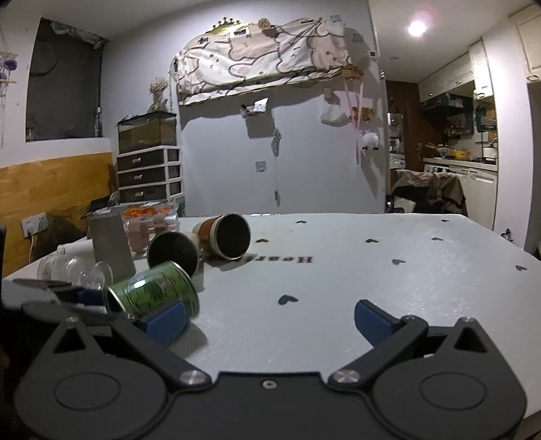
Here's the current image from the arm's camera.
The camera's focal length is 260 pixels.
* **the spot at (186, 79) depth estimate:** 132cm
* **distance from camera to the spot at (345, 55):** 112cm
* **the spot at (283, 334) distance from viewpoint:** 26cm
* **distant one of the spot at (307, 102), the spot at (420, 158):** the spot at (420, 158)
* **depth diff the spot at (462, 136) - the spot at (354, 120):** 128cm
* **true distance the spot at (462, 136) to the spot at (354, 120):** 242cm
